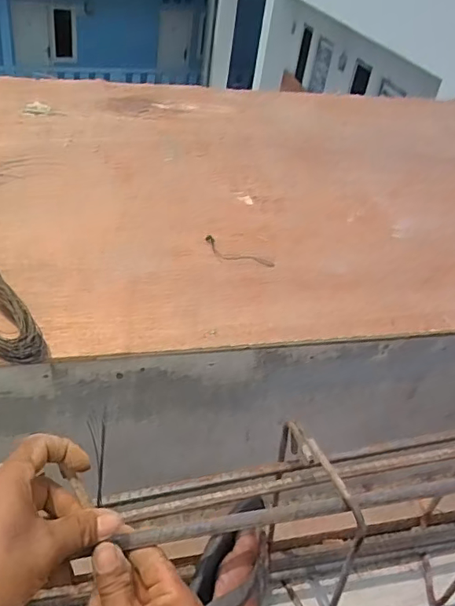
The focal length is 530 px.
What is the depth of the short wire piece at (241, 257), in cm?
65.5
